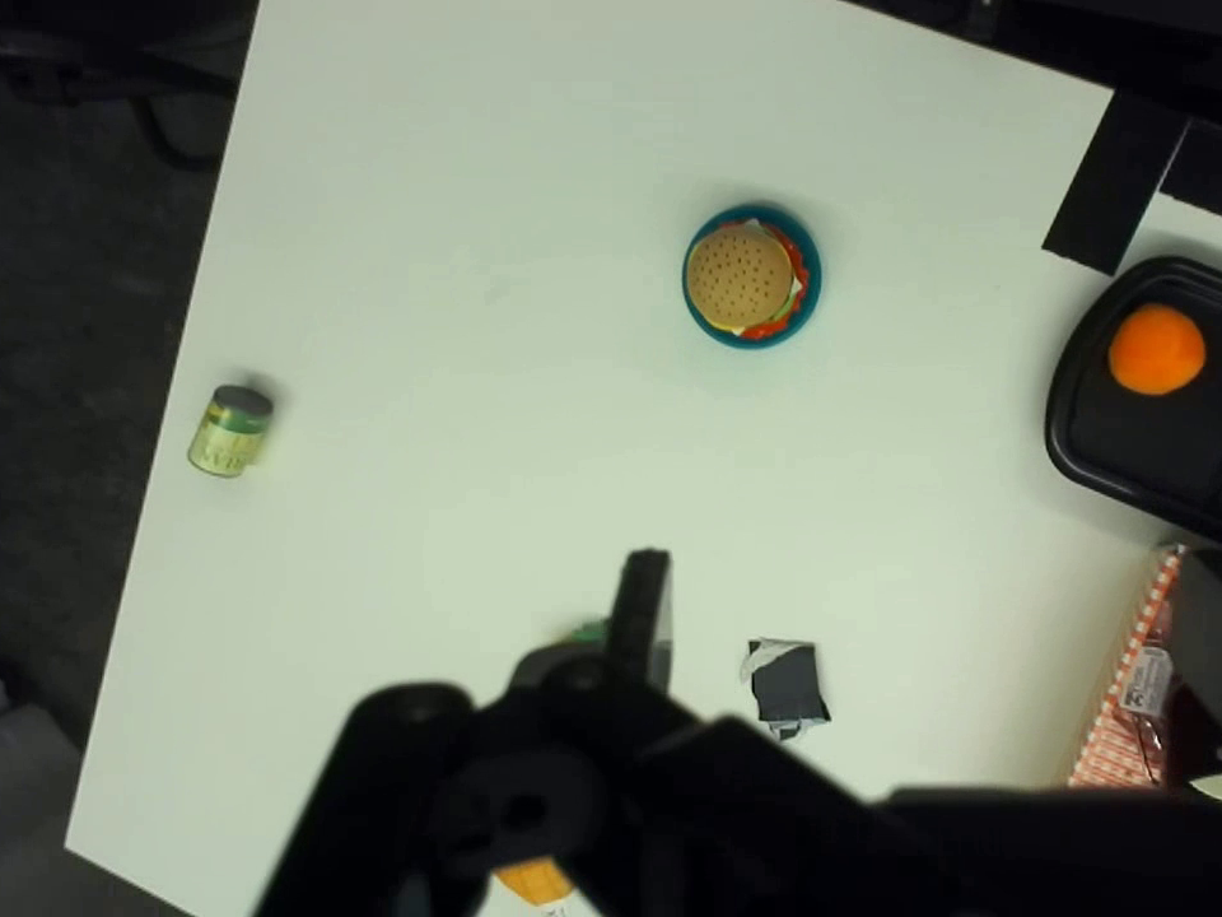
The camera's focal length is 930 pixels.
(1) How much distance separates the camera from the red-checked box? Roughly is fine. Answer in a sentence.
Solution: The photo places the red-checked box at a depth of 25 in.
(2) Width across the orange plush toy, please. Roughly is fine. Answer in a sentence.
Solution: For the orange plush toy, the width is 2 in.
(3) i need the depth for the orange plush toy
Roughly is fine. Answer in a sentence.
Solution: Along the camera's viewing axis, the orange plush toy is 23 in out.
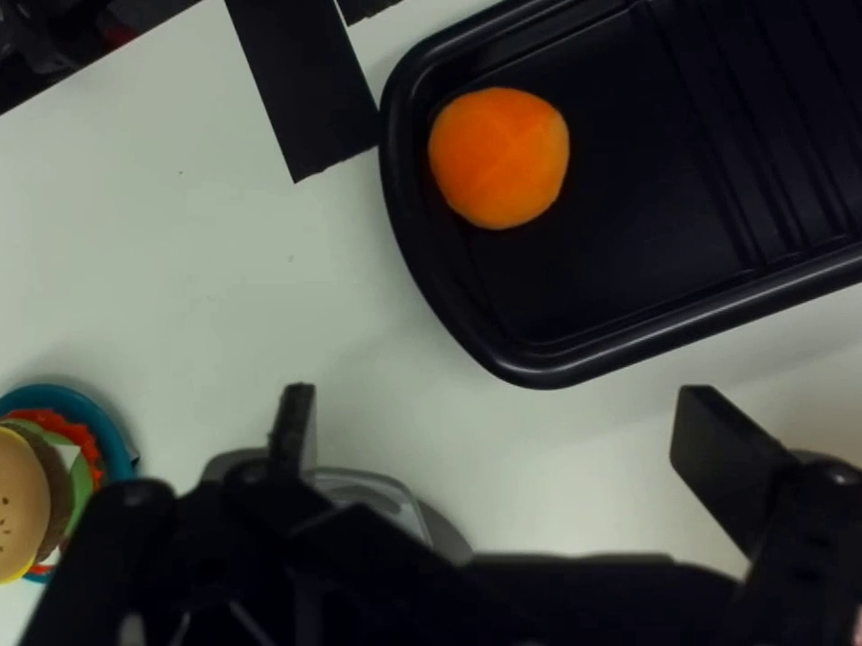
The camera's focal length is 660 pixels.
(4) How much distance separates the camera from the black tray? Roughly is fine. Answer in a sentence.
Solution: The photo places the black tray at a depth of 11 in.
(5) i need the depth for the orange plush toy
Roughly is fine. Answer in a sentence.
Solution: Along the camera's viewing axis, the orange plush toy is 10 in out.
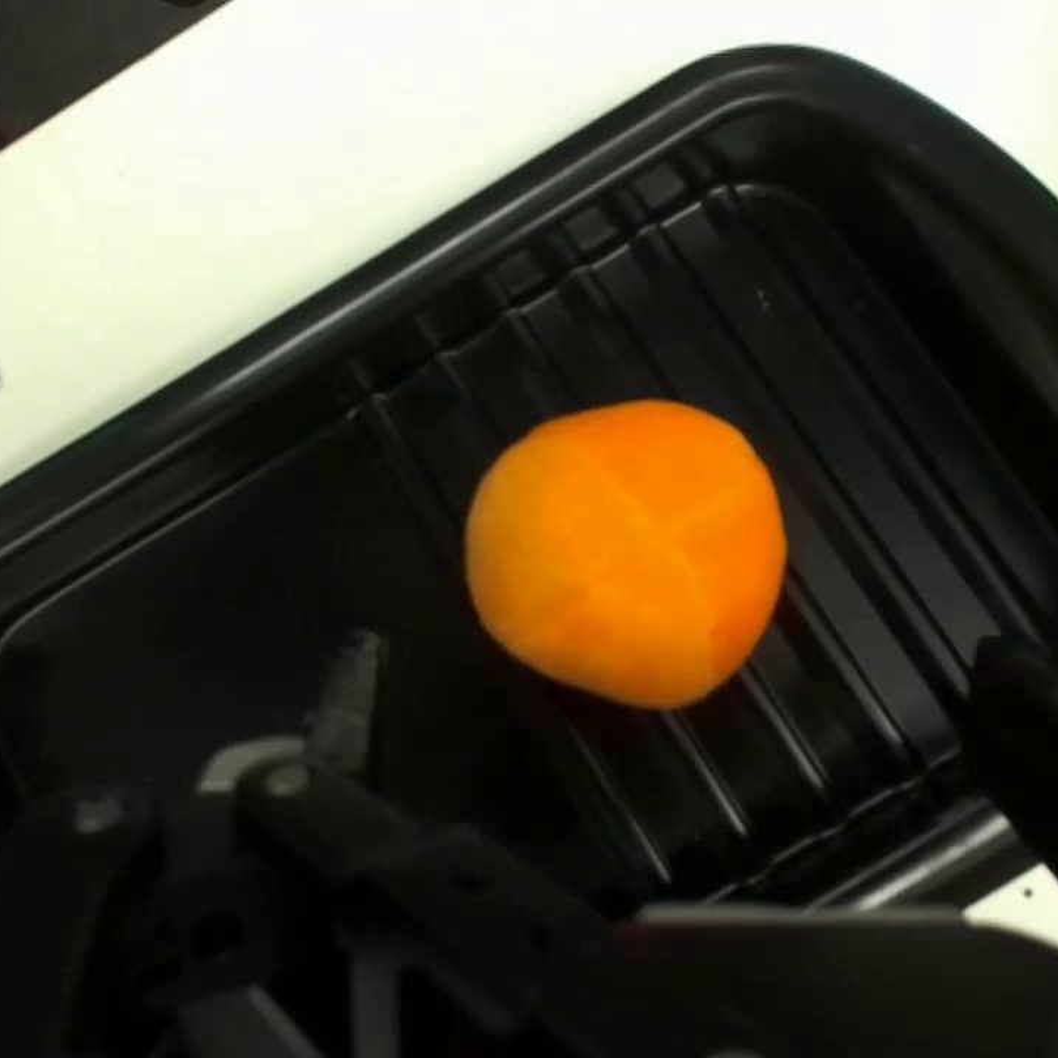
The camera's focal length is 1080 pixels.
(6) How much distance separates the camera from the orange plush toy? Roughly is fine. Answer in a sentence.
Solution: The photo places the orange plush toy at a depth of 7 in.
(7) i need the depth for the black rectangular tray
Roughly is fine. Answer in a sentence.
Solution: Along the camera's viewing axis, the black rectangular tray is 8 in out.
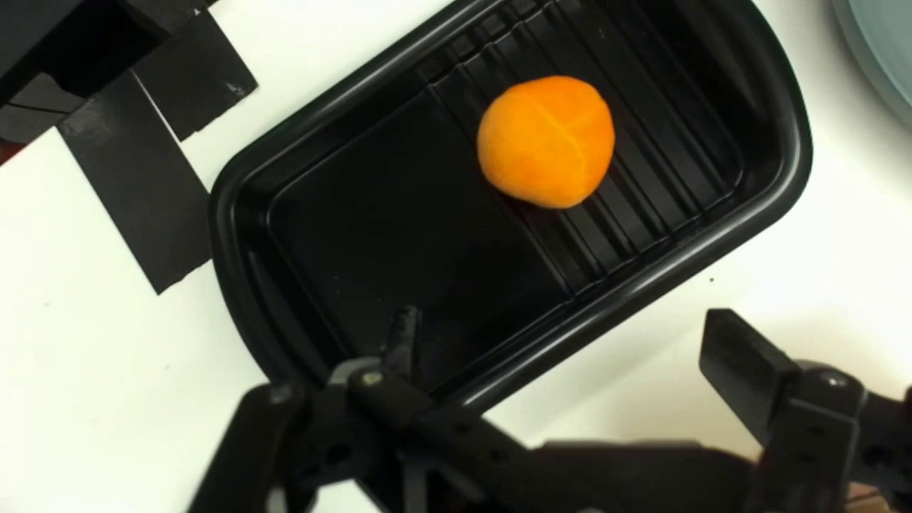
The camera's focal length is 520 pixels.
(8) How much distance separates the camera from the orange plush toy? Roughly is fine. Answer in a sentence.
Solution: The photo places the orange plush toy at a depth of 8 in.
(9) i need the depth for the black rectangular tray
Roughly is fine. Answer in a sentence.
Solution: Along the camera's viewing axis, the black rectangular tray is 9 in out.
